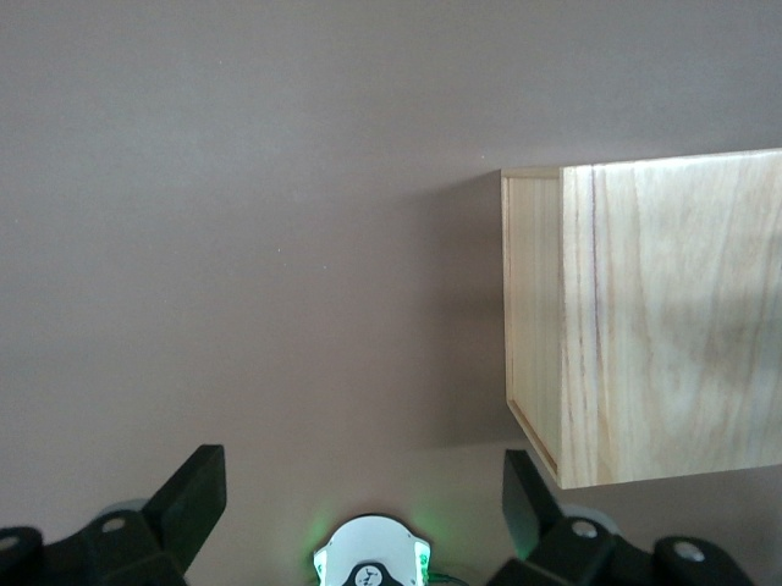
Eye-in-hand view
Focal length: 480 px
**Along the gripper's axis, how far is the wooden box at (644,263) ahead of the jaws? Roughly is fine.**
30 cm

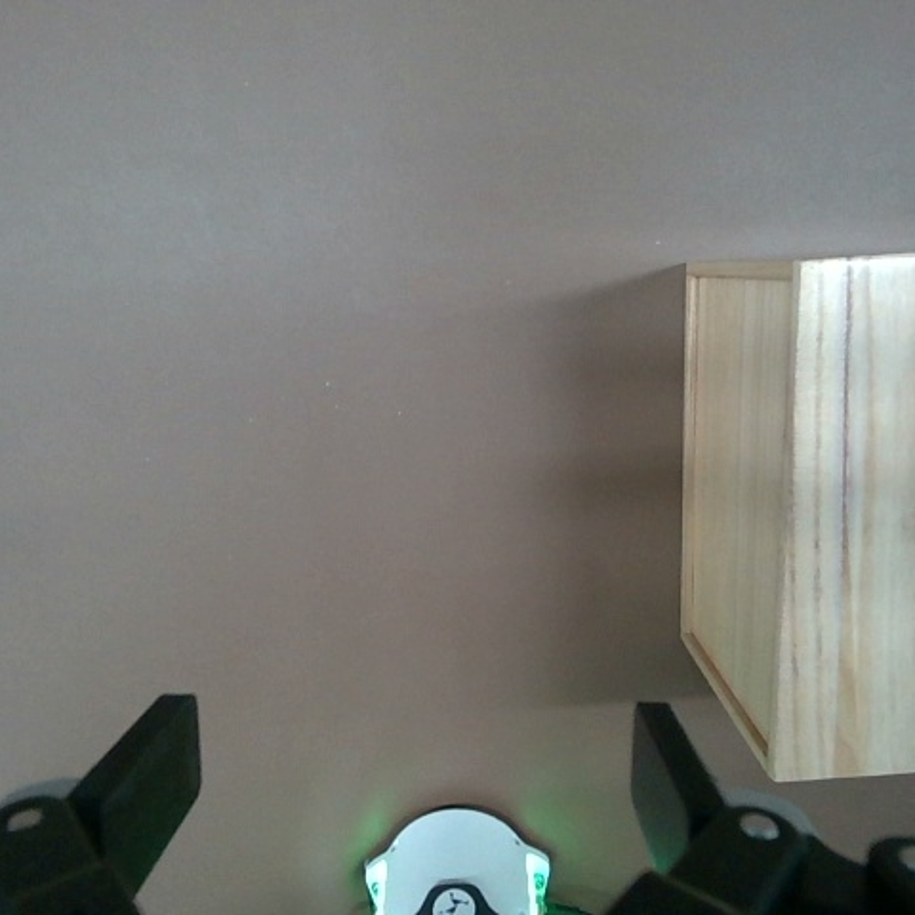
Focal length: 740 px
**Along the gripper's axis, how far is the wooden box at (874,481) ahead of the jaws? Roughly is fine.**
28 cm

